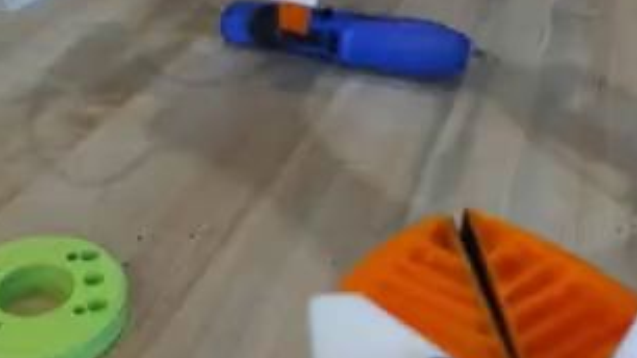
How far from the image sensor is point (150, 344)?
1.235ft

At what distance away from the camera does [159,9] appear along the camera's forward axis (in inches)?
28.15

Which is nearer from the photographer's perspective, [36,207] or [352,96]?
[36,207]

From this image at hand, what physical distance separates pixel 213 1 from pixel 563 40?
332 millimetres

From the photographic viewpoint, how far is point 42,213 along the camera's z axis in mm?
456

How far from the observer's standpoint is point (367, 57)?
61.7 cm

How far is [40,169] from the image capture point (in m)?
0.49

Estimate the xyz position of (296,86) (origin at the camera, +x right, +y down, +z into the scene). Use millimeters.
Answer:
(-18, -74, 607)

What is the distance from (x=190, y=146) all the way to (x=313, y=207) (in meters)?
0.11

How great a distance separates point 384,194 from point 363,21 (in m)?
0.18

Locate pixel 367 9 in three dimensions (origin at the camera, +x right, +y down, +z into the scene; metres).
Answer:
(0.047, -0.165, 0.742)

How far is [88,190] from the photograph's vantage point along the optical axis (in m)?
0.48

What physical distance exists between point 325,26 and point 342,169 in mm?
159

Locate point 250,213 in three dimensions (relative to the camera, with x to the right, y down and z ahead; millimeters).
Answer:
(-42, 21, 469)

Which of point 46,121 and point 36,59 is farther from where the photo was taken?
point 36,59

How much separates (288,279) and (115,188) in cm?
13.7

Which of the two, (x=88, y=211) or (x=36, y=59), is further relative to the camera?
(x=36, y=59)

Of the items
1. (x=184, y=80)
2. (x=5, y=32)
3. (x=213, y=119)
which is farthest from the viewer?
(x=5, y=32)

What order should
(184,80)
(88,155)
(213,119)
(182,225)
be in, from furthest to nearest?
(184,80)
(213,119)
(88,155)
(182,225)

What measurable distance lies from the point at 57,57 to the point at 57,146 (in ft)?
0.45

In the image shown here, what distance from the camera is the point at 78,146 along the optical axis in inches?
20.39

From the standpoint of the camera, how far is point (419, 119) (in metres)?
0.58

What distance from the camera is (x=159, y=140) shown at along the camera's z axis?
0.53 metres
